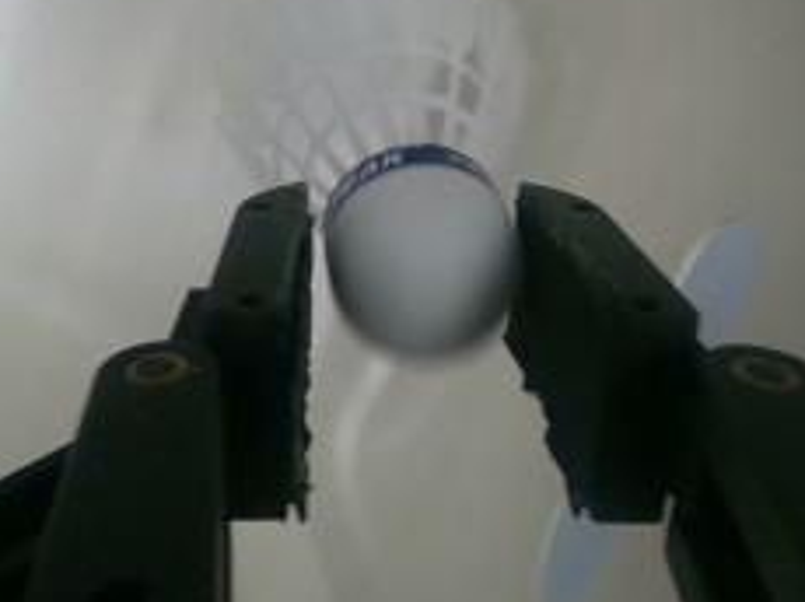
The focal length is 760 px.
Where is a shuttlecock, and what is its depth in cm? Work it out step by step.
Location: (376, 85)
Endpoints: (230, 139), (502, 150)
Apparent size = sqrt((502 - 230)^2 + (150 - 139)^2) = 272 px
Actual size: about 8.5 cm
Distance = focal length * actual size / apparent size = 760 * 8.5 / 272 = 23.8 cm
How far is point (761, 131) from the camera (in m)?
0.228
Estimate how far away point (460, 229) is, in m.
0.096
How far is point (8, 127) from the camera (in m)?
0.252
